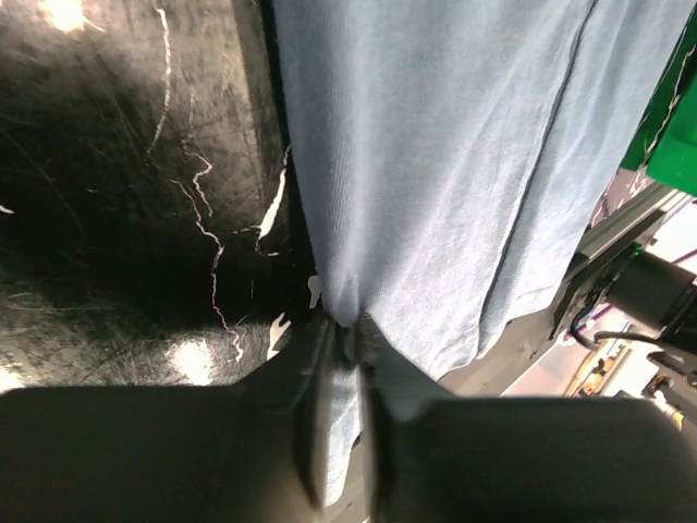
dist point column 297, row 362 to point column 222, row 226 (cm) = 4
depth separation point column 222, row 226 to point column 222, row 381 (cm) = 3
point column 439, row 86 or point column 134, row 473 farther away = point column 439, row 86
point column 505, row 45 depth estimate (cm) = 13
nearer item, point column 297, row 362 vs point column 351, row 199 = point column 297, row 362
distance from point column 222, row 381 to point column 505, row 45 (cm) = 14
